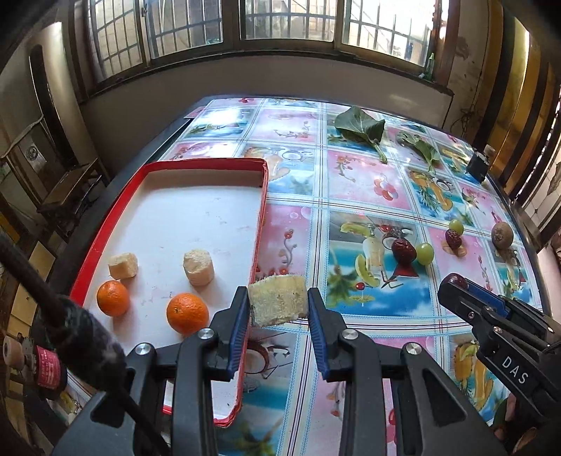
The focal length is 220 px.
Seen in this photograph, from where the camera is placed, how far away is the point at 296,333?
17.5 centimetres

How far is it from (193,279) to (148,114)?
5.075 feet

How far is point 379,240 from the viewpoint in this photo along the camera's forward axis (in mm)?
234

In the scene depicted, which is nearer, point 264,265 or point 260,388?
point 260,388

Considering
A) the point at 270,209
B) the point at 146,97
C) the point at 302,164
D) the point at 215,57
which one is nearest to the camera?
the point at 270,209

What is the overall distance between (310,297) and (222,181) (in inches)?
9.05

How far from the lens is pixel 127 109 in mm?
1075

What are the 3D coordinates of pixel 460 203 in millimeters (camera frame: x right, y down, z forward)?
(330, -61, 284)

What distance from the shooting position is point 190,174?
0.950 ft

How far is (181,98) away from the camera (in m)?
1.066

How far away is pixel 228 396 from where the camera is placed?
13.7cm

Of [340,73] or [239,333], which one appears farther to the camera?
[340,73]

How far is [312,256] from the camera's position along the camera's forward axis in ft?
0.730

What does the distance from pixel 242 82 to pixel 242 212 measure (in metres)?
1.150

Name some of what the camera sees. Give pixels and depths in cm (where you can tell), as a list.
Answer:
- black cable [52, 312]
- red tray [260, 224]: 20.8 cm
- pale yellow fruit chunk [278, 298]: 10.2 cm

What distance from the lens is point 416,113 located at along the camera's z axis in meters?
0.985

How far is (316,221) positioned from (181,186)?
19.6 centimetres

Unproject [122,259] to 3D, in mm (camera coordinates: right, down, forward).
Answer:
(-162, 23, 182)
